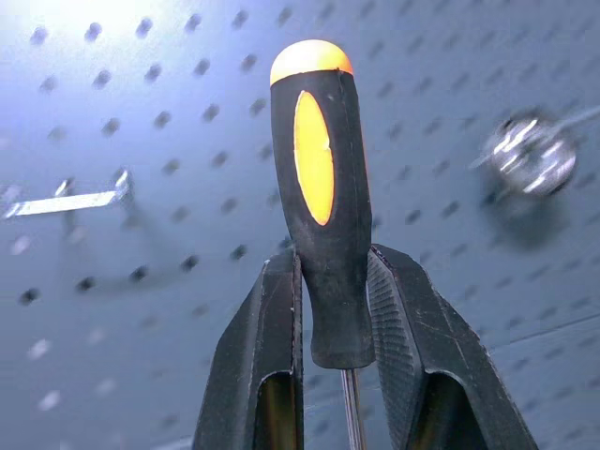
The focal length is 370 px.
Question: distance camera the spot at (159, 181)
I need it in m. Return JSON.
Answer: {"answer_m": 0.200}

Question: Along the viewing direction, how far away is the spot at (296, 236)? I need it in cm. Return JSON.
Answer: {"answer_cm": 9.8}

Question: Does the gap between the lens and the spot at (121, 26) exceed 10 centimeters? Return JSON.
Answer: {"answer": true}

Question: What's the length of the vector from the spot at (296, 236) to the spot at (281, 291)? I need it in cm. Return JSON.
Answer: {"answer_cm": 2.4}

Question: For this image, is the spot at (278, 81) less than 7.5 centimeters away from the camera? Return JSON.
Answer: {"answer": false}

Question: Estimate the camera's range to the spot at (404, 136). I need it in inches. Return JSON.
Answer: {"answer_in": 8.5}

